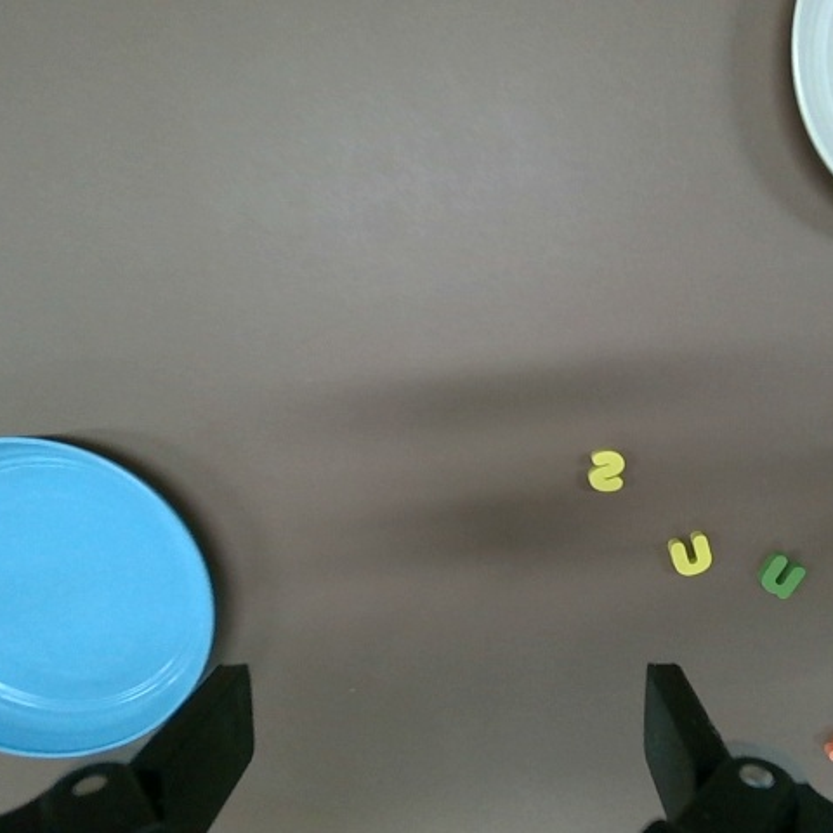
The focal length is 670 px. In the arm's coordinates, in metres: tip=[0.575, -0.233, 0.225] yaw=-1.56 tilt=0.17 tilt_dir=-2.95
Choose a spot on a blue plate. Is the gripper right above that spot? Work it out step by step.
Blue plate: at (73, 597)
Where the gripper would land: (462, 430)
Error right in the picture ≈ -0.238 m
Error up in the picture ≈ -0.094 m
Picture right, in the arm's axes = (cos(yaw), sin(yaw)) = (cos(-1.56), sin(-1.56)) = (0.011, -1.000)
Picture up, in the arm's axes = (-sin(yaw), cos(yaw)) = (1.000, 0.011)
Move = error right * picture right + error up * picture up = -0.238 * (0.011, -1.000) + (-0.094) * (1.000, 0.011) = (-0.097, 0.237) m
Goal = tip + move = (0.575, -0.233) + (-0.097, 0.237) = (0.478, 0.004) m
Distance to move = sqrt((-0.097)^2 + 0.237^2) = 0.256 m
Lined up (within 0.02 m)? 0.256 >= 0.02, so no
